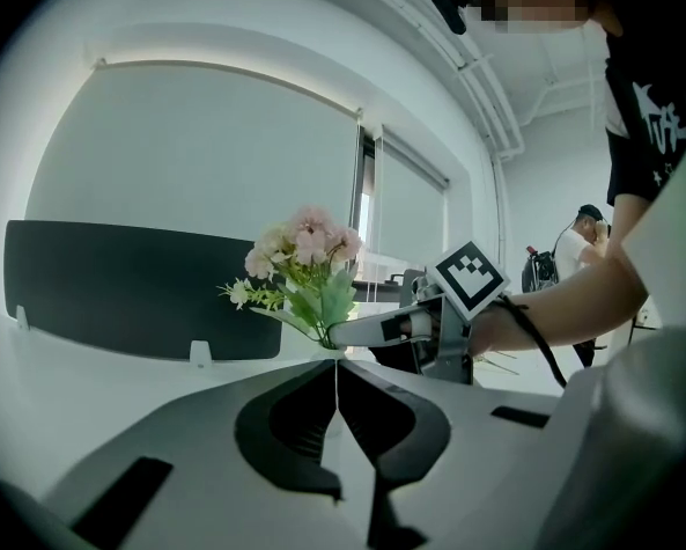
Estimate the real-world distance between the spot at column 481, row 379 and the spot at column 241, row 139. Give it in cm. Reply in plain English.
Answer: About 91.6 cm apart.
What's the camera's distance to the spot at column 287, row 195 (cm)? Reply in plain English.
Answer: 49.7 cm or so.
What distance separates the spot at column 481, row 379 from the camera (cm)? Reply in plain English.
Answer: Its depth is about 31.5 cm.
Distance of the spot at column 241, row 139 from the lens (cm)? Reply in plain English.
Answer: It's 40.2 cm away.
